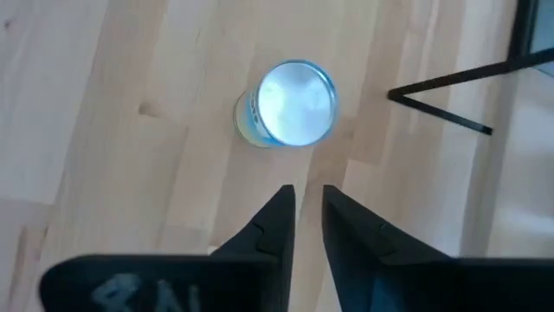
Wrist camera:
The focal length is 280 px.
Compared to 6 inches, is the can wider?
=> no
